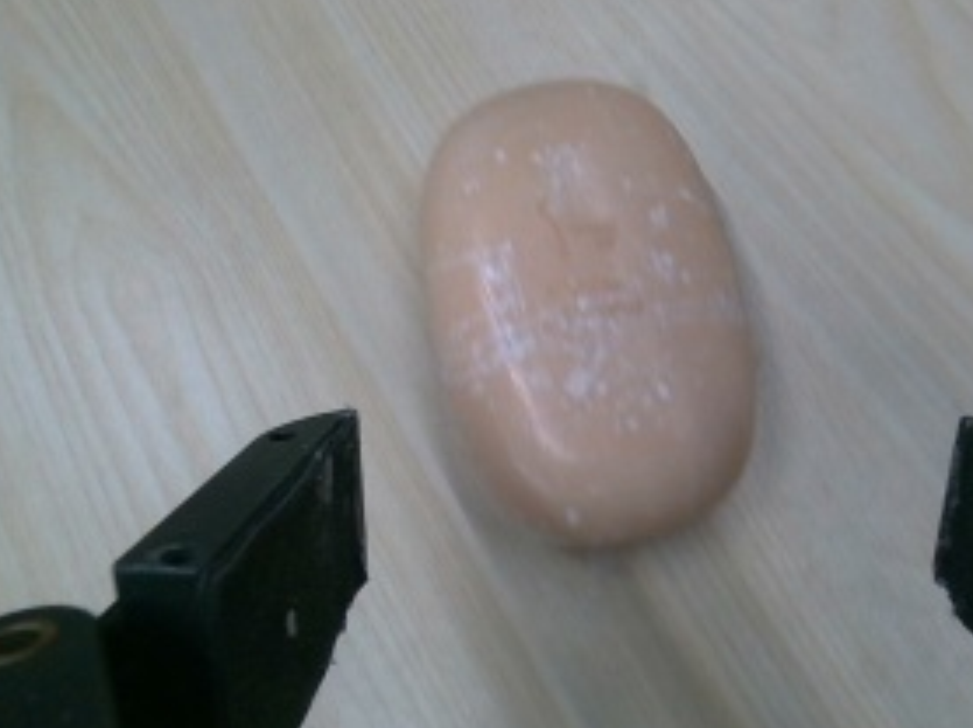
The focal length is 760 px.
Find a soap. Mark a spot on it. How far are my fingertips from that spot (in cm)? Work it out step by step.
Where the fingertips would meet: pixel (636, 439), depth ~ 11.2 cm
Soap: pixel (589, 306), depth ~ 13.3 cm
Ahead = object depth - fingertip depth = 13.3 - 11.2 = 2.1 cm
Right of the fingertips ~ -0.6 cm
Down from the fingertips ~ -2.2 cm
Straight-line distance = sqrt(ahead**2 + right**2 + down**2) = sqrt(2.1**2 + (-0.6)**2 + (-2.2)**2) = 3.1 cm
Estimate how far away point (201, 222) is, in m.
0.167
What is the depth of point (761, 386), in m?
0.157
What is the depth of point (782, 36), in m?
0.174
